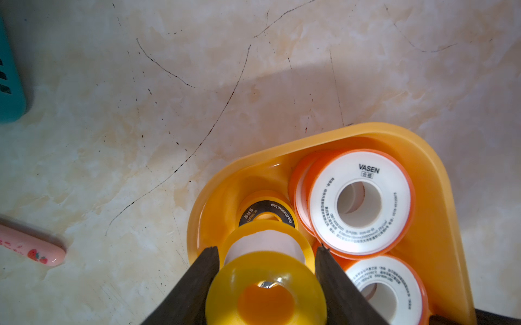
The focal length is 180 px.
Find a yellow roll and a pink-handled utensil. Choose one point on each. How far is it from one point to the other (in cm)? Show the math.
Yellow roll: pixel (239, 302), depth ≈ 7.4 cm
Pink-handled utensil: pixel (49, 254), depth ≈ 15.6 cm
Gap across the image ≈ 17.5 cm
Depth gap = 15.6 - 7.4 = 8.2 cm
Straight-line distance = sqrt(gap across the image^2 + depth gap^2) = sqrt(17.5^2 + 8.2^2) = 19.3 cm
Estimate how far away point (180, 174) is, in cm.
16.6
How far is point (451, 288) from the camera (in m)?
0.129
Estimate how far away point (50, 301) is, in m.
0.170
